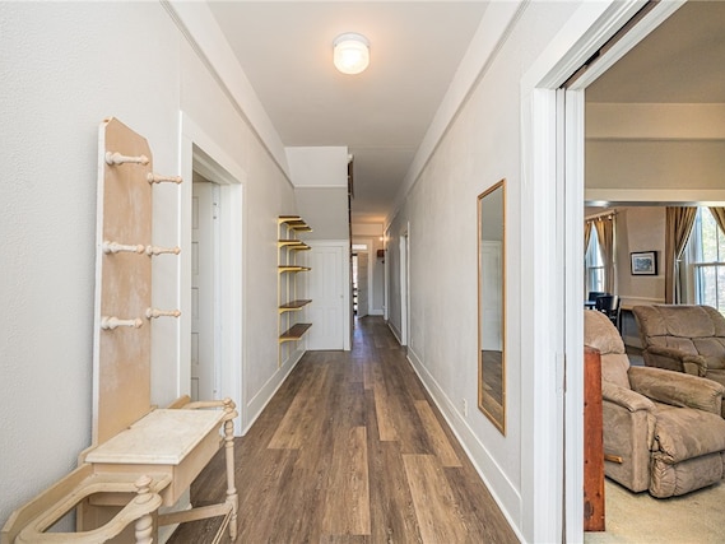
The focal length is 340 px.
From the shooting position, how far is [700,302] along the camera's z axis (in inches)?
212

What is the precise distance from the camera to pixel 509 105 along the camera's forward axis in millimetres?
1861

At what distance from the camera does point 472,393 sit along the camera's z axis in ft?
8.18

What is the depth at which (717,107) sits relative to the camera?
10.4ft

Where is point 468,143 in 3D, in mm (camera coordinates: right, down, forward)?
(778, -951, 2565)

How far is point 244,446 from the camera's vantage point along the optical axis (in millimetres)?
2625

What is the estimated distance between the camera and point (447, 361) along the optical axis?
124 inches

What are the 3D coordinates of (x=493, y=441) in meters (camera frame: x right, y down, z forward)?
(0.79, 1.03, 2.11)

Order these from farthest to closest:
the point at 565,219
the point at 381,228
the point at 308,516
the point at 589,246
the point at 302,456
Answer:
the point at 381,228 > the point at 589,246 > the point at 302,456 > the point at 308,516 > the point at 565,219

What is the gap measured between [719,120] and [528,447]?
363 centimetres

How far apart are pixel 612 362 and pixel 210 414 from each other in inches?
105

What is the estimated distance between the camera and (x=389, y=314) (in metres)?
9.46

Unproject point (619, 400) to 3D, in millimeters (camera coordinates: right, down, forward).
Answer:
(1508, 755, 2064)

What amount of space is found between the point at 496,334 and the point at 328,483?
55.0 inches

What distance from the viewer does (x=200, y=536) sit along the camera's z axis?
1711 millimetres

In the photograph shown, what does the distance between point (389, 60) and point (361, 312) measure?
9.09 metres

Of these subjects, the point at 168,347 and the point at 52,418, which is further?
the point at 168,347

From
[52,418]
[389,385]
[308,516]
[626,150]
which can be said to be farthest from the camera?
[389,385]

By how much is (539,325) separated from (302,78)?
2.61 metres

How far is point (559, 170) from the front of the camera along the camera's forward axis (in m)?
1.53

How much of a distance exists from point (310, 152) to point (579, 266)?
12.7ft

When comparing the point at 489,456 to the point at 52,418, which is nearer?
the point at 52,418

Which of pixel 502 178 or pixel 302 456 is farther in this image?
pixel 302 456
